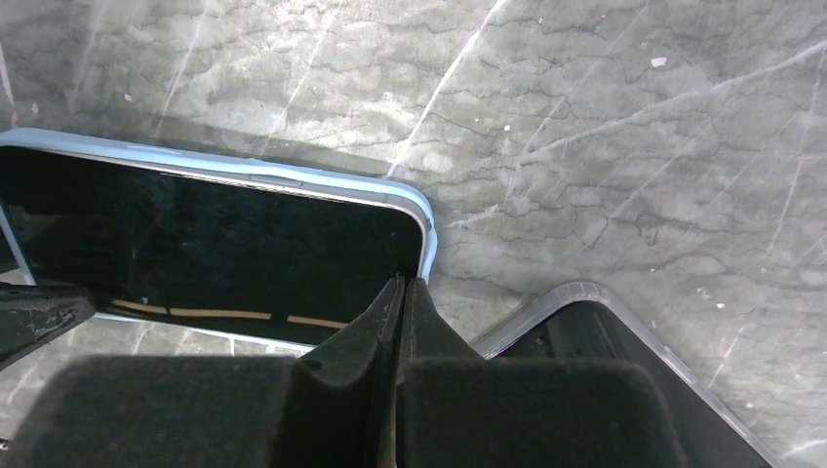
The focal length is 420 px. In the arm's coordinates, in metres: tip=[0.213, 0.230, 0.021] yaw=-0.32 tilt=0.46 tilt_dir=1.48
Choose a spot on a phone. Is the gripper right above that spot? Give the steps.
Phone: at (248, 248)
Spot straight below the gripper: (411, 263)
Gap right in the image: about -0.056 m
Gap up in the image: about 0.011 m
Image right, in the arm's axes = (cos(yaw), sin(yaw)) = (cos(-0.32), sin(-0.32)) = (0.949, -0.315)
Image up, in the arm's axes = (-sin(yaw), cos(yaw)) = (0.315, 0.949)
Move = gap right * image right + gap up * image up = -0.056 * (0.949, -0.315) + 0.011 * (0.315, 0.949) = (-0.050, 0.028) m
New position = tip + move = (0.213, 0.230) + (-0.050, 0.028) = (0.163, 0.258) m
Distance to move = sqrt((-0.050)^2 + 0.028^2) = 0.057 m
Lined up (within 0.02 m)? 0.057 >= 0.02, so no
